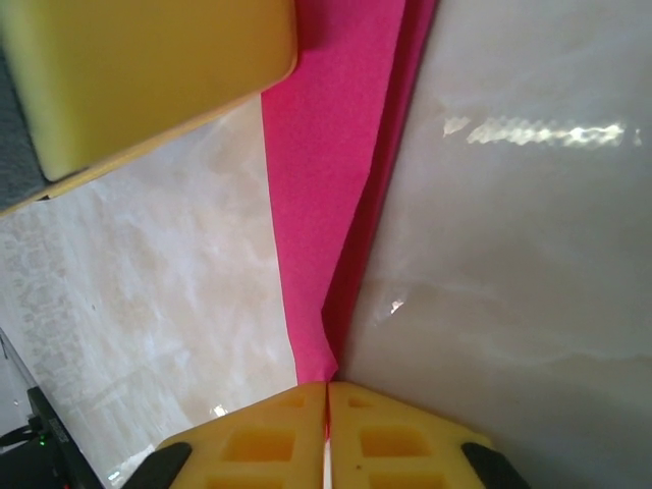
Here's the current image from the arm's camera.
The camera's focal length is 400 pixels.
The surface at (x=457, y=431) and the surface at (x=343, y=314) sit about 2.9 cm from each other.
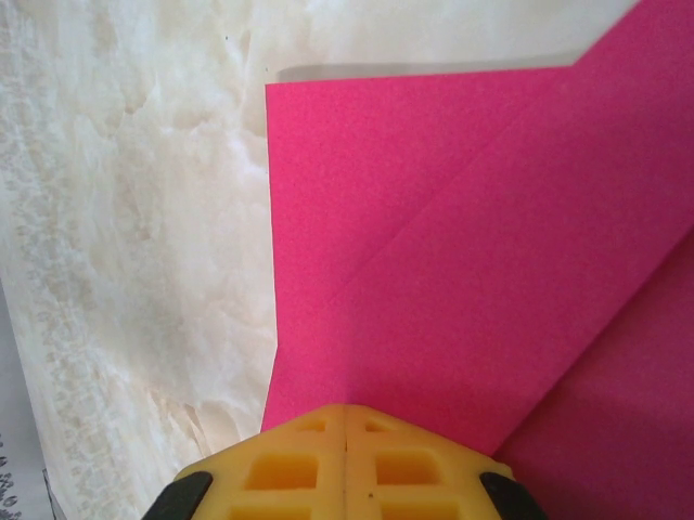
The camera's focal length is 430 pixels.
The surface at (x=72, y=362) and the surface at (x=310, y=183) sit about 29.2 cm from each other.
